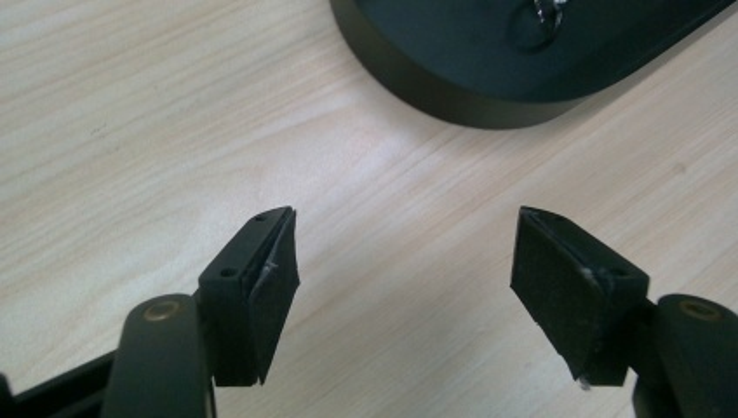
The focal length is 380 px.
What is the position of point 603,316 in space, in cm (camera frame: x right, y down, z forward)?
(4.3, 2.0, 6.9)

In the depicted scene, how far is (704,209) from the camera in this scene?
0.179 meters

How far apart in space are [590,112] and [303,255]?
15.0 centimetres

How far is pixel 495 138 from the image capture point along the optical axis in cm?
17.2

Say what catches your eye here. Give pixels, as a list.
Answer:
- clip [545,7]

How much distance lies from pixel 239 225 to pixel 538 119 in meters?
0.134

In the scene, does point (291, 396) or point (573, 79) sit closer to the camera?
point (291, 396)

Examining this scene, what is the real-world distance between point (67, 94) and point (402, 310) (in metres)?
0.162

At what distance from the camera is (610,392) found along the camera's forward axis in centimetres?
16.0

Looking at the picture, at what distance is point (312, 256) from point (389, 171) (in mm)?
48

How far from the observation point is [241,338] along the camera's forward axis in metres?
0.070

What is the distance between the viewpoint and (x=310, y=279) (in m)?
0.152

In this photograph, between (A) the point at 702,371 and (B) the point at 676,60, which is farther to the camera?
(B) the point at 676,60

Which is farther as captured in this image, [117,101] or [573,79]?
[573,79]

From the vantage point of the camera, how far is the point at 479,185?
0.167m

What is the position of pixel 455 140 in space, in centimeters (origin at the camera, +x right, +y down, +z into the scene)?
(3.8, -3.1, 16.9)

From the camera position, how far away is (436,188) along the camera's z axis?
6.47 inches

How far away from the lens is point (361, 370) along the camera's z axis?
149mm
